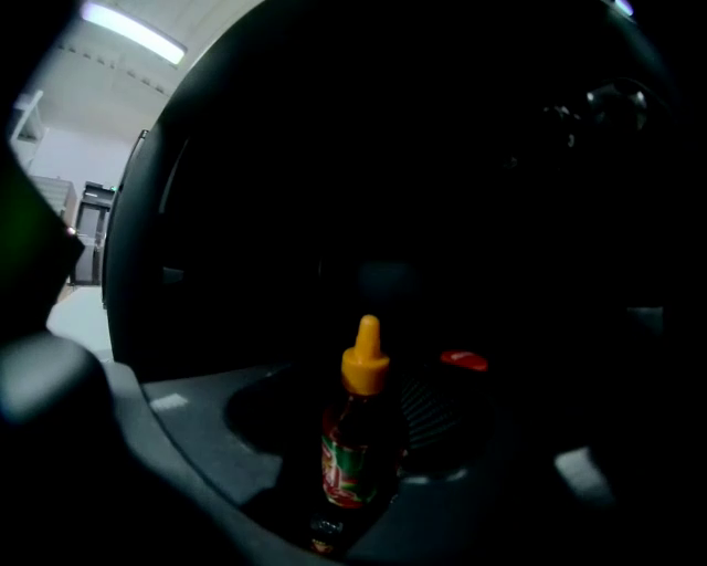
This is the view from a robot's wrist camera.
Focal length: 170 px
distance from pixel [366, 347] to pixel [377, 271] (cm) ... 22.1
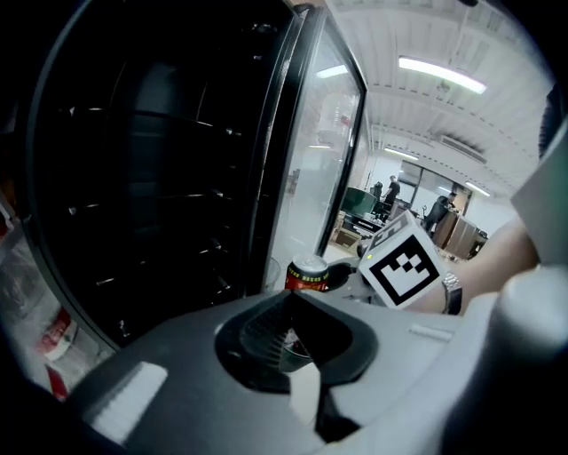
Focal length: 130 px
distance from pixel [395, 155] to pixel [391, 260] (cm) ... 559.0
